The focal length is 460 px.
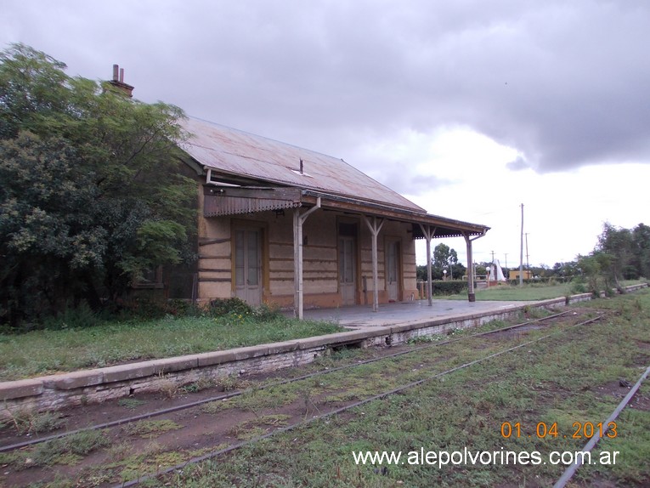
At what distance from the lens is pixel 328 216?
16.0m

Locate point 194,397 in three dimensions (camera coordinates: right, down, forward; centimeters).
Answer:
(-173, 202, 601)

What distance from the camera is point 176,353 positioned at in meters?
6.95

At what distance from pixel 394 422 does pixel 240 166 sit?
34.0 ft

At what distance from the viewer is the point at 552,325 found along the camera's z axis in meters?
13.4

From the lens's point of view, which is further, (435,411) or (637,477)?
(435,411)

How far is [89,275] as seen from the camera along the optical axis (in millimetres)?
10591

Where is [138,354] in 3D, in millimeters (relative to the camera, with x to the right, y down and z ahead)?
(-2772, 1639, 6788)

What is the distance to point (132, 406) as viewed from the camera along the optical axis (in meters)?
5.52

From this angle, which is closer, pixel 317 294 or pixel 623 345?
pixel 623 345

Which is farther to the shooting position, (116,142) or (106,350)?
(116,142)

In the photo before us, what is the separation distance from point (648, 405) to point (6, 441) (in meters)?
7.01

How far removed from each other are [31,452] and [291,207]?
761cm

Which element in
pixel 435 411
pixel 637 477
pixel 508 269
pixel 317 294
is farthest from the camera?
pixel 508 269

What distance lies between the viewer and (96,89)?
10.5 metres

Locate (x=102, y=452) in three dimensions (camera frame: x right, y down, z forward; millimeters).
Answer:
(-1995, 1869, 4084)

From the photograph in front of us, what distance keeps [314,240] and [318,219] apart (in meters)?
0.73

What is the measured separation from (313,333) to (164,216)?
15.3ft

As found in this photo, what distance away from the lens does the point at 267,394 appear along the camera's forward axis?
5.96 meters

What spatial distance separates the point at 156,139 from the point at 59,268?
3648mm

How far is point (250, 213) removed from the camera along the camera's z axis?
43.1 feet

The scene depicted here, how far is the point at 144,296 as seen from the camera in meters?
12.3

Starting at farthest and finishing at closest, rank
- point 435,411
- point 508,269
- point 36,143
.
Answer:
point 508,269 → point 36,143 → point 435,411
